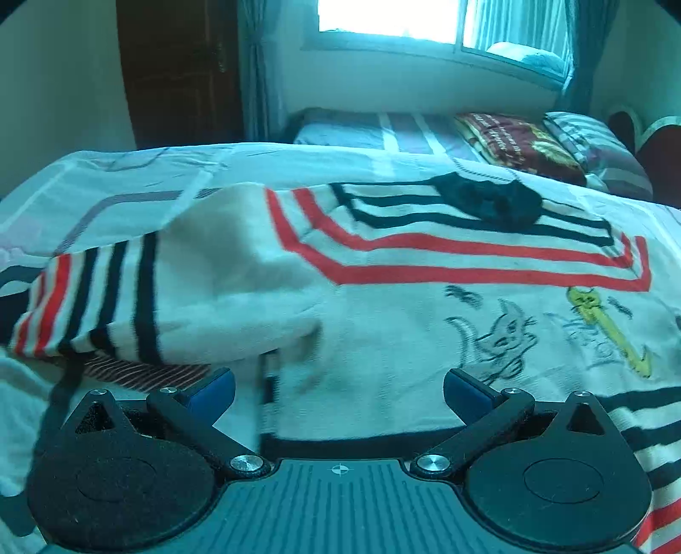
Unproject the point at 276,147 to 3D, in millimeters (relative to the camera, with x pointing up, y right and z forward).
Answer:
(212, -91, 414)

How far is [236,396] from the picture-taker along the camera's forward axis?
7.37 inches

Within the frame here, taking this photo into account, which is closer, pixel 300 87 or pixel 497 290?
pixel 497 290

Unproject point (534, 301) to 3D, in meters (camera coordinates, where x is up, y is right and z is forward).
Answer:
(-0.004, 0.171, 0.243)

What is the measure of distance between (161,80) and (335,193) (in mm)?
1887

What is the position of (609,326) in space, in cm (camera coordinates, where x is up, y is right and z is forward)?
(-2.9, 25.9, 22.4)

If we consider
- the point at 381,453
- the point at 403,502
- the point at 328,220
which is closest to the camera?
the point at 403,502

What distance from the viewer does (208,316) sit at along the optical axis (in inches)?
8.24

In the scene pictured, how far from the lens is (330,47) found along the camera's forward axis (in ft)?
4.311

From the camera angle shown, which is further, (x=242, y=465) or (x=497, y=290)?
(x=497, y=290)

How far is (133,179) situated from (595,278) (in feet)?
1.960

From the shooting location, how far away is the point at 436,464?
0.062 m

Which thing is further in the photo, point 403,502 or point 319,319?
point 319,319

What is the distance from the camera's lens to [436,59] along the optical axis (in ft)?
4.389

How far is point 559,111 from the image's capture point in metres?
1.375

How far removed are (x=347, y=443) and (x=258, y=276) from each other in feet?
0.471

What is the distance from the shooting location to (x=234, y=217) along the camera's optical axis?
0.268 metres

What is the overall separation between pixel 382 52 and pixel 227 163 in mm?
1530

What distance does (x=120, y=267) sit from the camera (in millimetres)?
248

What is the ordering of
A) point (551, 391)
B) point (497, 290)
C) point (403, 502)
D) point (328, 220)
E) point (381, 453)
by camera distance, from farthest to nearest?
point (328, 220) > point (497, 290) > point (551, 391) > point (381, 453) > point (403, 502)

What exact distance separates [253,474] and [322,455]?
4.27 inches

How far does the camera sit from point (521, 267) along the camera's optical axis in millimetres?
268

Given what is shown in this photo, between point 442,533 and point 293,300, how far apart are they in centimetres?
19.5
